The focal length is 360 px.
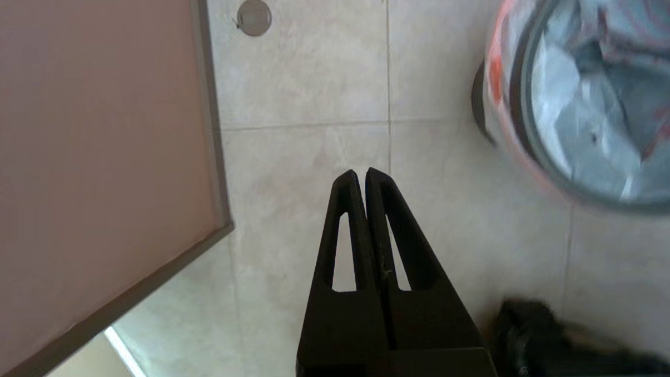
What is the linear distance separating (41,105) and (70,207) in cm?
9.6

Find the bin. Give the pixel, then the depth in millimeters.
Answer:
(525, 103), 320 millimeters

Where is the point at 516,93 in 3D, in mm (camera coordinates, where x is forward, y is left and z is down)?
(322, -161, -84)

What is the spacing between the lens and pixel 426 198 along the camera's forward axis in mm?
633

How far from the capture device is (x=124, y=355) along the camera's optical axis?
2.495 feet

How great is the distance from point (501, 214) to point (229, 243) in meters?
0.51

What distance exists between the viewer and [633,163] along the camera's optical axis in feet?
1.08

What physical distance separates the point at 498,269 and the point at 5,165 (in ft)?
2.27

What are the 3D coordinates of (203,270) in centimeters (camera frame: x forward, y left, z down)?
(71.5, 26.4, 16.4)

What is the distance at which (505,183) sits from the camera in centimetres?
62.0

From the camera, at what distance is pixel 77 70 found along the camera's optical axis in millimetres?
362

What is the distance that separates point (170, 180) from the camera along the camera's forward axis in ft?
1.72

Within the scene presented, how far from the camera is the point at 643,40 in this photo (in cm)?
38.8

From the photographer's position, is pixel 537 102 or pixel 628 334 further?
pixel 628 334

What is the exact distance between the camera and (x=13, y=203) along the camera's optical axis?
0.29 m

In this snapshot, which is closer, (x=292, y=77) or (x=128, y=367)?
(x=292, y=77)

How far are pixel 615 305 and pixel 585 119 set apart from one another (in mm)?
507

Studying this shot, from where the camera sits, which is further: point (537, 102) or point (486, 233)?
point (486, 233)
